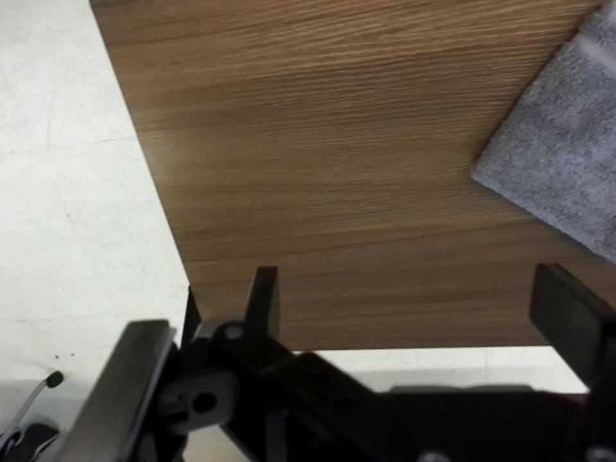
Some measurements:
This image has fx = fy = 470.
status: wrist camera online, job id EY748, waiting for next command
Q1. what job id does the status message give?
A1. EY748

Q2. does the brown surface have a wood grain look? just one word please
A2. yes

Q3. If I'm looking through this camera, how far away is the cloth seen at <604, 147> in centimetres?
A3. ~41.8 centimetres

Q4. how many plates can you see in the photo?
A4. none

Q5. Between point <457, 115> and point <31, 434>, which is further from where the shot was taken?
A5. point <31, 434>

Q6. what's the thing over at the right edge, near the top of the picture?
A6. a grey cloth

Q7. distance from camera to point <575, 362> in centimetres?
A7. ~13.2 centimetres

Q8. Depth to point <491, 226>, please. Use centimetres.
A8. ~48.9 centimetres

